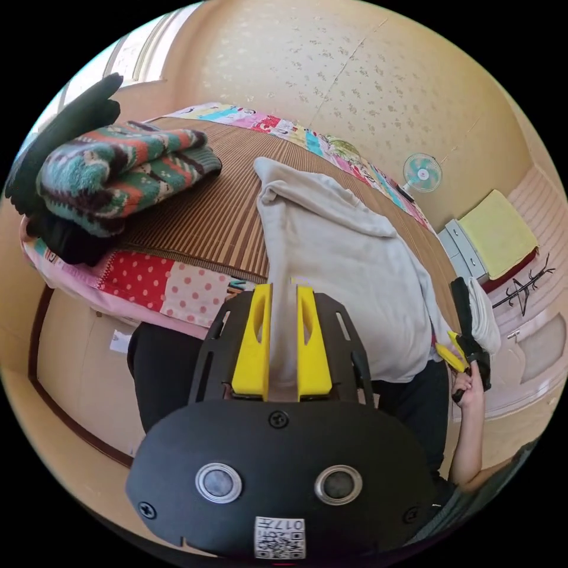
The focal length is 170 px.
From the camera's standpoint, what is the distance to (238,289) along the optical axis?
0.241 m

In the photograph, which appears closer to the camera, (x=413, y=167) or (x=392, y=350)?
(x=392, y=350)

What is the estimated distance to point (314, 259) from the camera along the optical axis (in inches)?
12.70

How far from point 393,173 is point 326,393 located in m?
2.211

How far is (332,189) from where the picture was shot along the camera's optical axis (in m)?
0.479

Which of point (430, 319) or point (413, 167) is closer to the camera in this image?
point (430, 319)

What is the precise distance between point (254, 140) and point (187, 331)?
32.57 inches

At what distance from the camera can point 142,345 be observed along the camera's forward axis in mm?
173

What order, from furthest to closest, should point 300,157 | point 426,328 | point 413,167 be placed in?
point 413,167
point 300,157
point 426,328

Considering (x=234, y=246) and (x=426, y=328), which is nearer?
(x=234, y=246)

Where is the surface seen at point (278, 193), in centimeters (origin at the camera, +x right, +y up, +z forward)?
(-1.8, 21.6, 33.9)

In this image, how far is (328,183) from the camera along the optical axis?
1.553 feet

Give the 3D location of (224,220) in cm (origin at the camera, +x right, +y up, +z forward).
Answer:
(-11.5, 12.9, 28.4)

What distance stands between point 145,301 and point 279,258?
0.706 feet

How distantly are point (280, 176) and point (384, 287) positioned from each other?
15.25 inches

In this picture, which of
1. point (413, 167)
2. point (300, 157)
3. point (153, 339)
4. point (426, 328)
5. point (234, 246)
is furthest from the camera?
point (413, 167)

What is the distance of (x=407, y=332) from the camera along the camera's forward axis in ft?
1.129

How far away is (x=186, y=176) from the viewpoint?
0.203 meters

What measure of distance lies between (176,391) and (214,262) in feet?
0.629

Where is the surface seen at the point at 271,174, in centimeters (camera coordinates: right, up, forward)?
(-3.8, 28.2, 35.1)

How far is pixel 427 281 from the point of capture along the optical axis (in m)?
0.460

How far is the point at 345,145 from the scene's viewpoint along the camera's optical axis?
1.083m

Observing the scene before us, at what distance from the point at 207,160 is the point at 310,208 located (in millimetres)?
263
